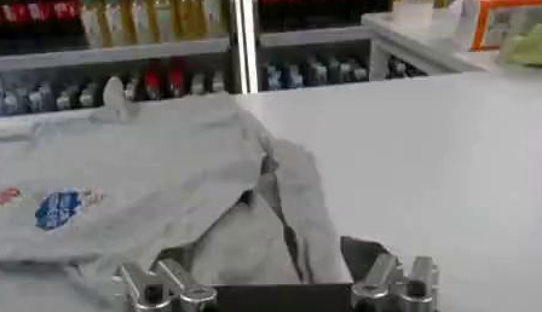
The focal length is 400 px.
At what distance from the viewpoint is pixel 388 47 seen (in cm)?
104.5

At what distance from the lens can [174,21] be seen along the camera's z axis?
48.41 inches

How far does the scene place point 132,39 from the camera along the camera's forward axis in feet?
4.059

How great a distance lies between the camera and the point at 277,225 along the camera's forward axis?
30.6cm

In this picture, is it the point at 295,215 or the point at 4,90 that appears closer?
the point at 295,215

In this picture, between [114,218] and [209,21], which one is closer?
[114,218]

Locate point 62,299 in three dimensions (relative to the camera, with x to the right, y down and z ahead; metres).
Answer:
(-0.131, 0.090, 0.245)

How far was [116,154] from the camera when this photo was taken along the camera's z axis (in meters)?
0.418

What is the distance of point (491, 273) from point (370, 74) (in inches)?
39.44

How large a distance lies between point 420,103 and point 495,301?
0.328 m

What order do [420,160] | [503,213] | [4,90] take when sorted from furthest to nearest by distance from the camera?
[4,90]
[420,160]
[503,213]

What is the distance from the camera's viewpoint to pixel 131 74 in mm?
1454

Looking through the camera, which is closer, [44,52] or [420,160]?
[420,160]

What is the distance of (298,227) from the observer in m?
0.301

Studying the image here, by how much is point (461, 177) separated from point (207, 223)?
0.226 metres

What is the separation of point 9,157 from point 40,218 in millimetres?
149

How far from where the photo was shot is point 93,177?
0.378 metres

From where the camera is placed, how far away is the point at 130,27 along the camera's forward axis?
1.222 meters

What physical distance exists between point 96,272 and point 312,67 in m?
1.214

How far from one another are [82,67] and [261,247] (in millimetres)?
1382

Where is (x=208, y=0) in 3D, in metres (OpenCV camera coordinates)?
(-0.189, -0.468, 1.213)

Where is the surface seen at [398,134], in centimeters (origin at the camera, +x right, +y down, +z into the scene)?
(13.8, -2.3, 43.9)

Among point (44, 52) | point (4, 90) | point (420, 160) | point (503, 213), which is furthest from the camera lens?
point (4, 90)
